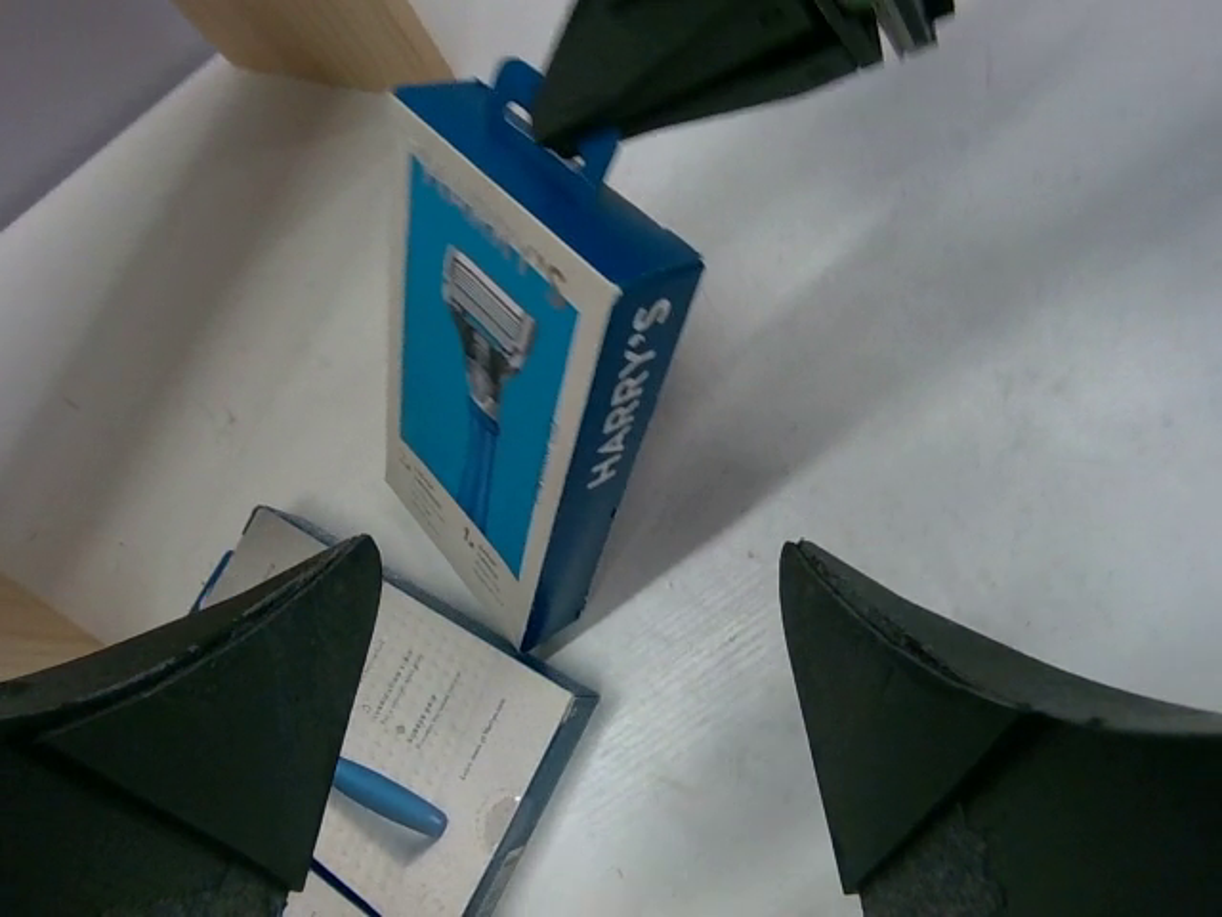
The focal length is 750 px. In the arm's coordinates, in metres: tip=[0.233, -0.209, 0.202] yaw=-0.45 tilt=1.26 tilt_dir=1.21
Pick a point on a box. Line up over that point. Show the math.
Box: at (541, 300)
Going straight down, the gripper lands at: (717, 657)
Error right in the picture ≈ -0.022 m
Error up in the picture ≈ 0.080 m
Picture right, in the arm's axes = (cos(yaw), sin(yaw)) = (cos(-0.45), sin(-0.45)) = (0.900, -0.435)
Picture up, in the arm's axes = (-sin(yaw), cos(yaw)) = (0.435, 0.900)
Move = error right × picture right + error up × picture up = -0.022 × (0.900, -0.435) + 0.080 × (0.435, 0.900) = (0.015, 0.082) m
New position = tip + move = (0.233, -0.209) + (0.015, 0.082) = (0.248, -0.127) m
Distance to move = √(0.015² + 0.082²) = 0.083 m
Already lined up (within 0.02 m)? 0.083 ≥ 0.02, so no
